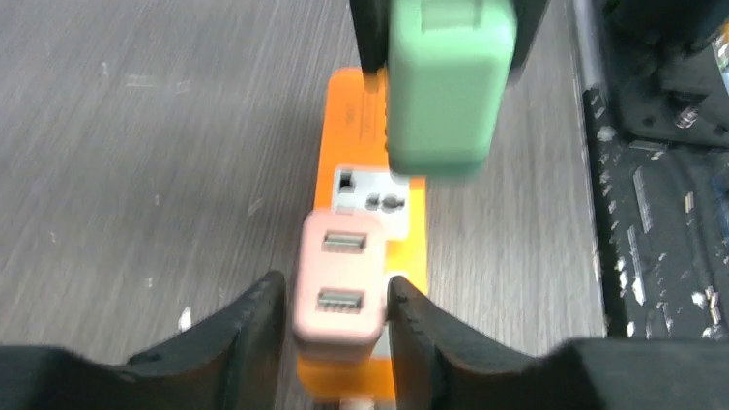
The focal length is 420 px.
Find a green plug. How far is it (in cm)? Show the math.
Pixel: (445, 85)
Endpoints: (389, 87), (505, 87)
Size in the image = 505 − 389 = 116 px
Real size ≈ 2.6 cm
Distance = focal length × real size / size in the image = 420 × 2.6 / 116 = 9.4 cm
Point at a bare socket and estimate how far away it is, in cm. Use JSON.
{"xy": [372, 199], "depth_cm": 17.9}
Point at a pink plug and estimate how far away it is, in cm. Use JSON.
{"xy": [339, 288], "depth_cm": 11.9}
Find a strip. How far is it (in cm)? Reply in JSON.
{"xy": [358, 114], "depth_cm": 20.0}
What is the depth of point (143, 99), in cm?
24.4
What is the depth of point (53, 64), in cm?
25.3
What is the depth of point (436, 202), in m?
0.221
